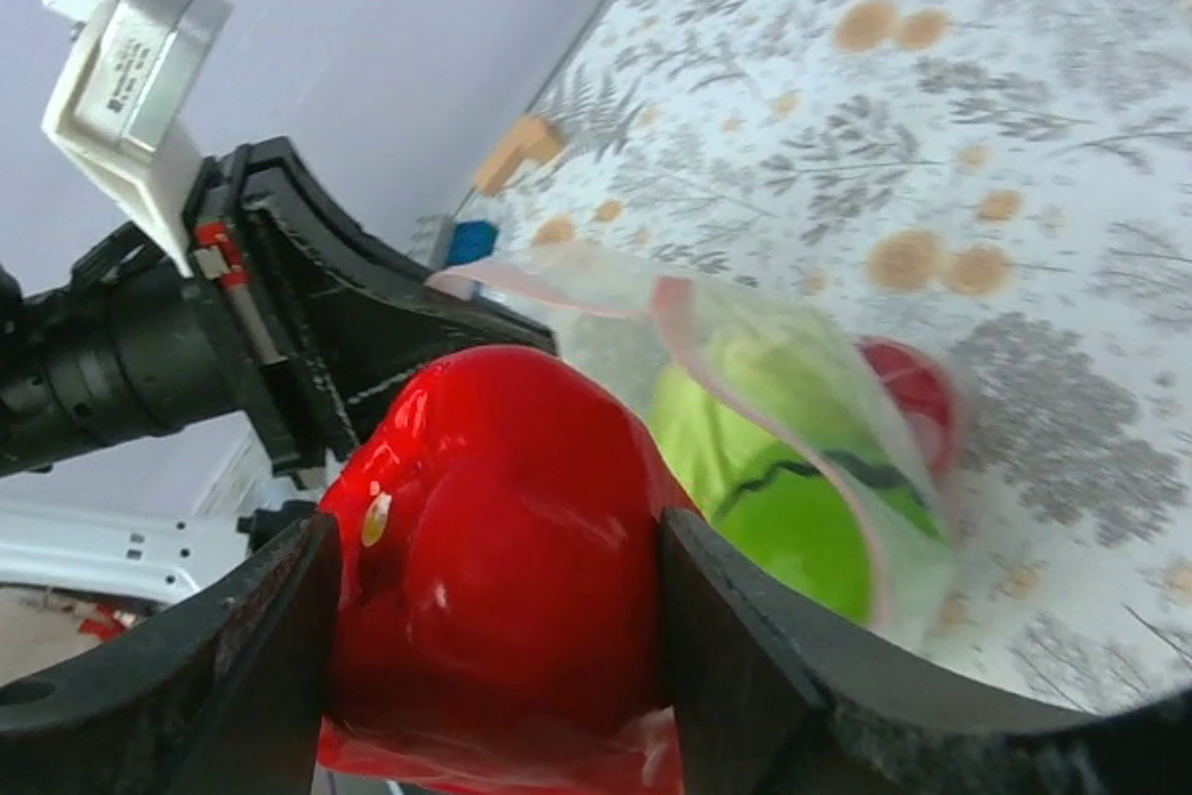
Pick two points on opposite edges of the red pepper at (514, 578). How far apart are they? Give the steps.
True size ≈ 4.7 cm
Endpoints: (343, 571), (656, 584)
Size in the image = √((656 - 343)² + (584 - 571)²) = 313 px
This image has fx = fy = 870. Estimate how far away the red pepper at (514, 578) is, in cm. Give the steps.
Distance from the camera = focal length · true size / size in the image = 870 · 4.7 / 313 = 13.1 cm
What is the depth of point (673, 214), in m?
0.619
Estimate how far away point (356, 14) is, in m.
0.727
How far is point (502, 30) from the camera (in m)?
0.799
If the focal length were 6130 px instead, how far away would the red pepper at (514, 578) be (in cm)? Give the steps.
Distance from the camera = focal length · true size / size in the image = 6130 · 4.7 / 313 = 92.0 cm
